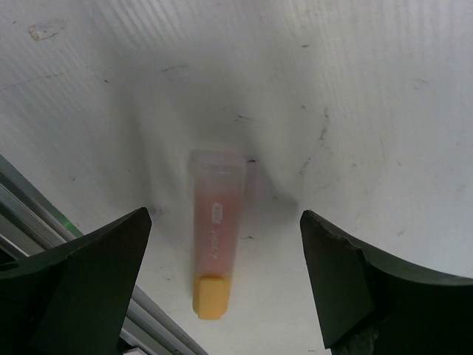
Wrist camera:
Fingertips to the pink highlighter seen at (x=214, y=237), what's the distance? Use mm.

That's about 13 mm.

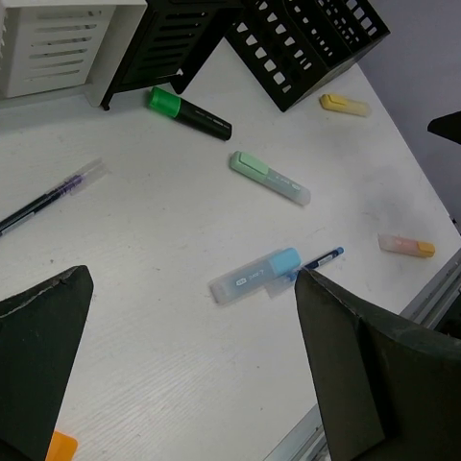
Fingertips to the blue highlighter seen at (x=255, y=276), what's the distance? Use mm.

That's about 252 mm.

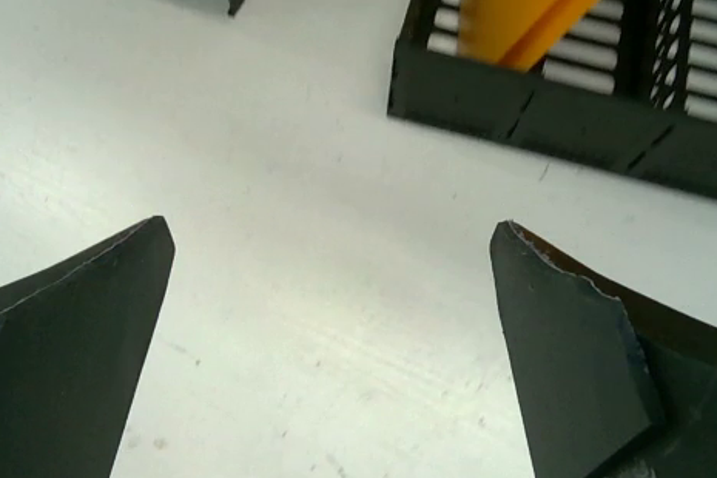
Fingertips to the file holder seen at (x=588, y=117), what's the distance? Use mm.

That's about 255 mm.

